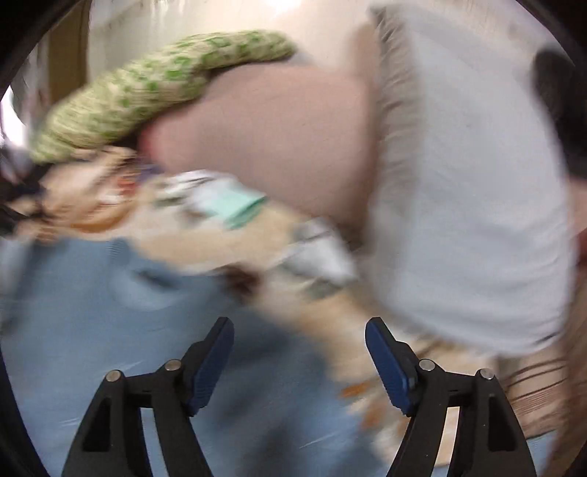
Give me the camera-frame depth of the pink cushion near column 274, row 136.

The pink cushion near column 274, row 136 sits about 28.1 centimeters away.

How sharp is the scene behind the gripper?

Blurry and out of focus

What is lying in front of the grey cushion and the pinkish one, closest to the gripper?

A crumpled blue cloth

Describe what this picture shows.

A blurry view past two dark gripper fingers shows blue fabric, cushions, a green patterned item and some small crumpled things on a beige patterned surface.

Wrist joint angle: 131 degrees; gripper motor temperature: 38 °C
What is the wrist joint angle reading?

131 degrees

